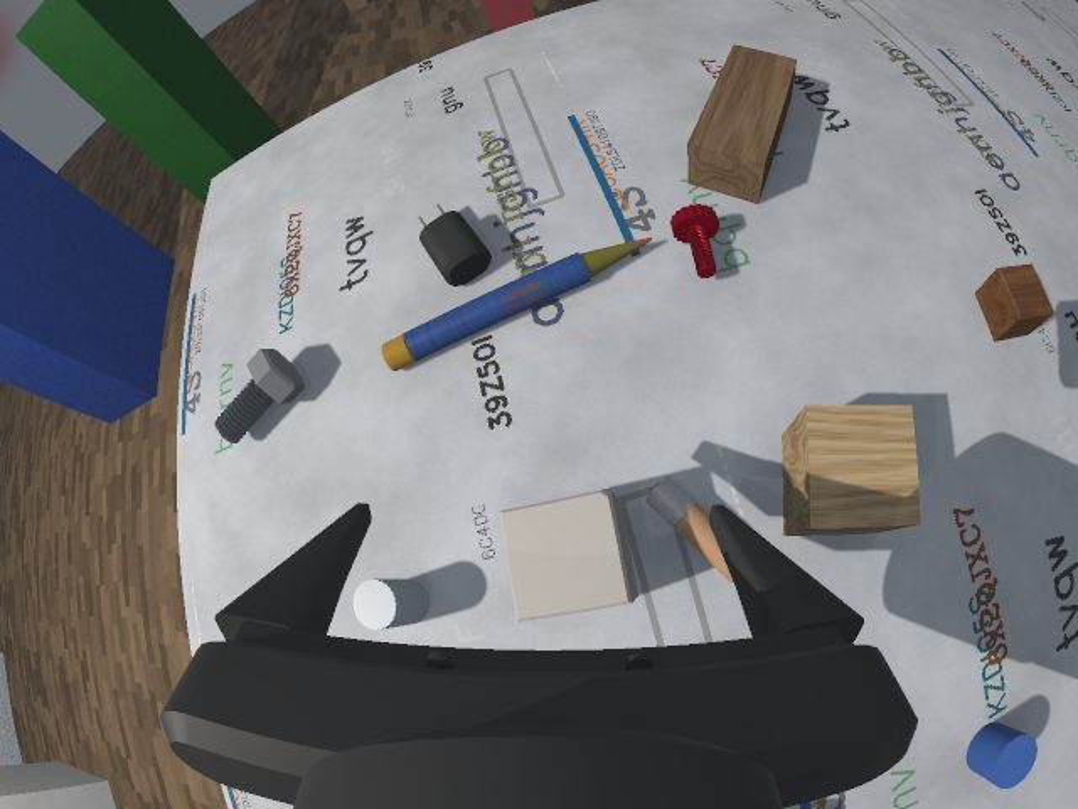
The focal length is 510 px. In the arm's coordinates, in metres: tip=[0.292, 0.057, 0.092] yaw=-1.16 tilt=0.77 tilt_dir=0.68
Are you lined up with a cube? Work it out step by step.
Cube: at (568, 557)
Spot straight below the gripper: (571, 528)
Gap right in the picture ~ -0.001 m
Gap up in the picture ~ -0.010 m
Picture right, in the arm's axes = (cos(yaw), sin(yaw)) = (cos(-1.16), sin(-1.16)) = (0.399, -0.917)
Picture up, in the arm's axes = (-sin(yaw), cos(yaw)) = (0.917, 0.399)
Move = gap right * picture right + gap up * picture up = -0.001 * (0.399, -0.917) + (-0.010) * (0.917, 0.399) = (-0.010, -0.003) m
Target = tip + move = (0.292, 0.057) + (-0.010, -0.003) = (0.282, 0.054) m
Distance to move = sqrt((-0.010)**2 + (-0.003)**2) = 0.010 m
Lined up (within 0.02 m)? 0.010 < 0.02, so yes
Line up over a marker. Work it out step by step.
Marker: at (502, 304)
Spot straight below the gripper: (571, 528)
Gap right in the picture ~ -0.037 m
Gap up in the picture ~ 0.107 m
Picture right, in the arm's axes = (cos(yaw), sin(yaw)) = (cos(-1.16), sin(-1.16)) = (0.399, -0.917)
Picture up, in the arm's axes = (-sin(yaw), cos(yaw)) = (0.917, 0.399)
Move = gap right * picture right + gap up * picture up = -0.037 * (0.399, -0.917) + 0.107 * (0.917, 0.399) = (0.083, 0.077) m
Target = tip + move = (0.292, 0.057) + (0.083, 0.077) = (0.375, 0.134) m
Distance to move = sqrt(0.083**2 + 0.077**2) = 0.113 m
Lined up already (within 0.02 m)? 0.113 >= 0.02, so no
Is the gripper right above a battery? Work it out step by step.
Battery: at (688, 521)
Spot straight below the gripper: (571, 528)
Gap right in the picture ~ 0.042 m
Gap up in the picture ~ 0.002 m
Picture right, in the arm's axes = (cos(yaw), sin(yaw)) = (cos(-1.16), sin(-1.16)) = (0.399, -0.917)
Picture up, in the arm's axes = (-sin(yaw), cos(yaw)) = (0.917, 0.399)
Move = gap right * picture right + gap up * picture up = 0.042 * (0.399, -0.917) + 0.002 * (0.917, 0.399) = (0.019, -0.038) m
Target = tip + move = (0.292, 0.057) + (0.019, -0.038) = (0.311, 0.019) m
Distance to move = sqrt(0.019**2 + (-0.038)**2) = 0.042 m
Lined up (within 0.02 m)? 0.042 >= 0.02, so no
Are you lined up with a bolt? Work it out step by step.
Bolt: at (696, 231)
Spot straight below the gripper: (571, 528)
Gap right in the picture ~ 0.058 m
Gap up in the picture ~ 0.136 m
Picture right, in the arm's axes = (cos(yaw), sin(yaw)) = (cos(-1.16), sin(-1.16)) = (0.399, -0.917)
Picture up, in the arm's axes = (-sin(yaw), cos(yaw)) = (0.917, 0.399)
Move = gap right * picture right + gap up * picture up = 0.058 * (0.399, -0.917) + 0.136 * (0.917, 0.399) = (0.148, 0.001) m
Target = tip + move = (0.292, 0.057) + (0.148, 0.001) = (0.440, 0.058) m
Distance to move = sqrt(0.148**2 + 0.001**2) = 0.148 m
Lined up (within 0.02 m)? 0.148 >= 0.02, so no
